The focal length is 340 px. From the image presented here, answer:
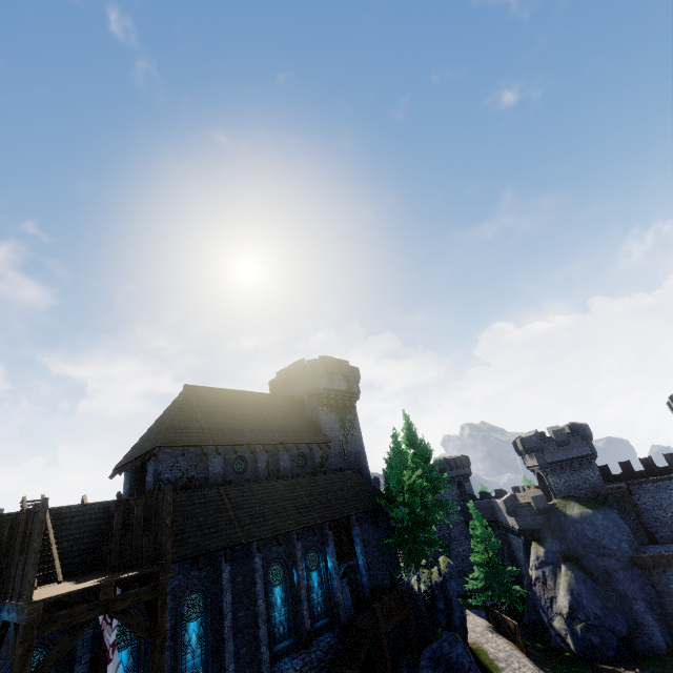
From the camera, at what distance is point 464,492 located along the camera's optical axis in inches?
2185

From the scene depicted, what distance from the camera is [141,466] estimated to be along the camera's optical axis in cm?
2275

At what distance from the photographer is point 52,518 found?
14.7 meters

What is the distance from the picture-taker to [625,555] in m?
29.5

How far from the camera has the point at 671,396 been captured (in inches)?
1117

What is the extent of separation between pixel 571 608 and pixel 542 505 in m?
8.66

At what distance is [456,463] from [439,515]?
89.1 ft

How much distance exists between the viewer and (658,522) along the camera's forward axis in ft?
109

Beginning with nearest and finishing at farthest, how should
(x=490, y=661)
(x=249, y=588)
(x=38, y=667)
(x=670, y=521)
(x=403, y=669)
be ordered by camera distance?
(x=38, y=667)
(x=249, y=588)
(x=403, y=669)
(x=490, y=661)
(x=670, y=521)

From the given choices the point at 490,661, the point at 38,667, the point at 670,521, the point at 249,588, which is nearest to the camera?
the point at 38,667

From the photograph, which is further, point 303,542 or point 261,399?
point 261,399

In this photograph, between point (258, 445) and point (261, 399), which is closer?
point (258, 445)

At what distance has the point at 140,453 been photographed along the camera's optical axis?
71.6 ft

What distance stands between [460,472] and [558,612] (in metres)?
25.8

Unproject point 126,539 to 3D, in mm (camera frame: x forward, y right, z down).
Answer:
(12156, -7579, 7351)

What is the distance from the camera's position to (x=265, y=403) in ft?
102

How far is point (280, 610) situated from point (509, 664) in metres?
20.8

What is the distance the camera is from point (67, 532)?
14539 millimetres

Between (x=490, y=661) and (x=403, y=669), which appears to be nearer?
(x=403, y=669)

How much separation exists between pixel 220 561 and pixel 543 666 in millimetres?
27767

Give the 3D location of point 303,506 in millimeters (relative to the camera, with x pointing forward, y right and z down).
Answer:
(23312, -2295, 11766)

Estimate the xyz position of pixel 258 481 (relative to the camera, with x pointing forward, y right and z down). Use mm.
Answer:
(24656, -5740, 10594)

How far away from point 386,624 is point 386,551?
18.6 ft
